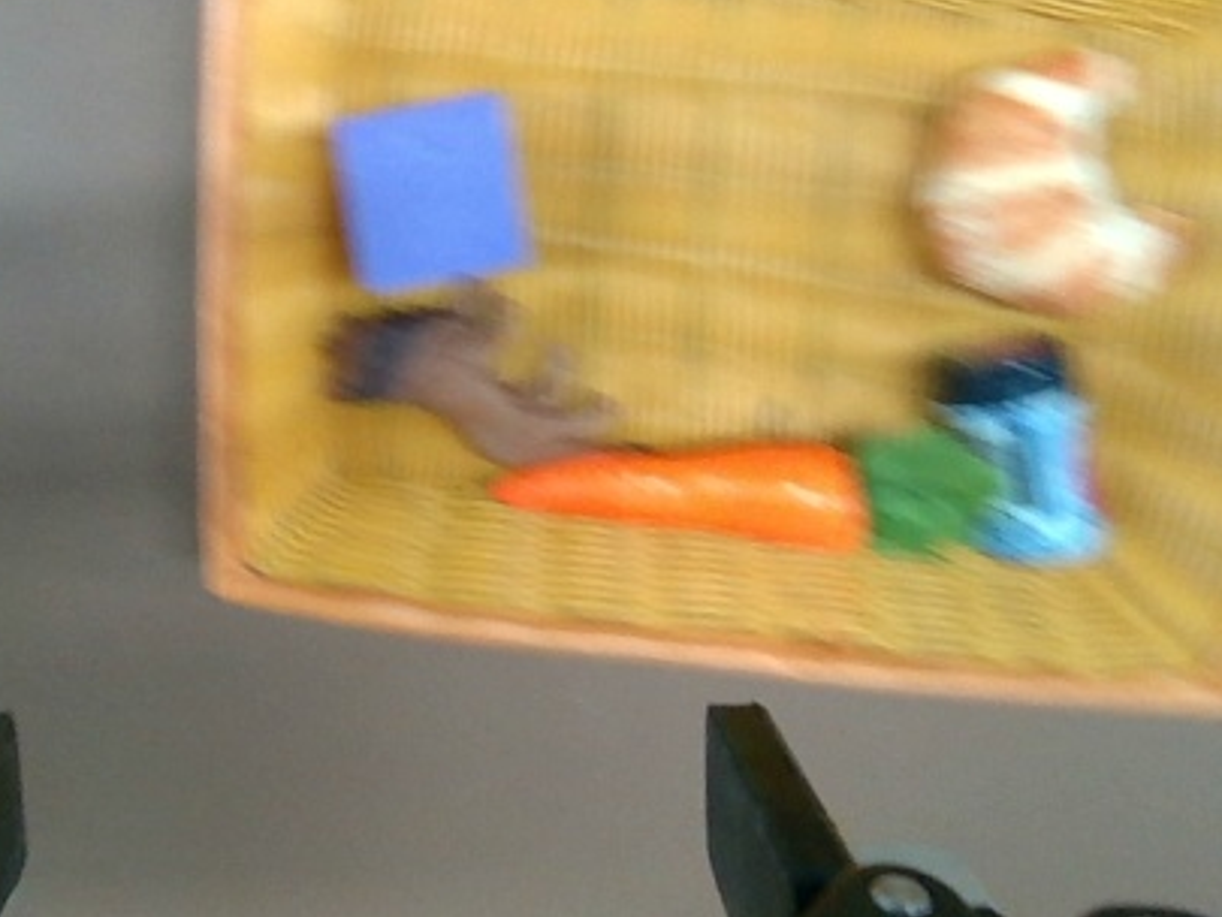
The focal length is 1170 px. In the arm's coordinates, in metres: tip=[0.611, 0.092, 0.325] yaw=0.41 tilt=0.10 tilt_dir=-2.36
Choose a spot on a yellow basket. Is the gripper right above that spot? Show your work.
Yellow basket: at (722, 40)
Going straight down, the gripper lands at: (483, 337)
Gap right in the picture ≈ 0.092 m
Gap up in the picture ≈ 0.112 m
Picture right, in the arm's axes = (cos(yaw), sin(yaw)) = (cos(0.41), sin(0.41)) = (0.917, 0.399)
Picture up, in the arm's axes = (-sin(yaw), cos(yaw)) = (-0.399, 0.917)
Move = gap right × picture right + gap up × picture up = 0.092 × (0.917, 0.399) + 0.112 × (-0.399, 0.917) = (0.040, 0.139) m
Goal = tip + move = (0.611, 0.092) + (0.040, 0.139) = (0.651, 0.231) m
Length of the move = √(0.040² + 0.139²) = 0.145 m
Lined up (within 0.02 m)? 0.145 ≥ 0.02, so no
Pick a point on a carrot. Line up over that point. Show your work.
Carrot: at (795, 493)
Going straight down, the gripper lands at: (483, 337)
Gap right in the picture ≈ 0.121 m
Gap up in the picture ≈ -0.061 m
Picture right, in the arm's axes = (cos(yaw), sin(yaw)) = (cos(0.41), sin(0.41)) = (0.917, 0.399)
Picture up, in the arm's axes = (-sin(yaw), cos(yaw)) = (-0.399, 0.917)
Move = gap right × picture right + gap up × picture up = 0.121 × (0.917, 0.399) + (-0.061) × (-0.399, 0.917) = (0.135, -0.008) m
Goal = tip + move = (0.611, 0.092) + (0.135, -0.008) = (0.746, 0.084) m
Length of the move = √(0.135² + (-0.008)²) = 0.135 m
Lined up before the move (within 0.02 m)? 0.135 ≥ 0.02, so no
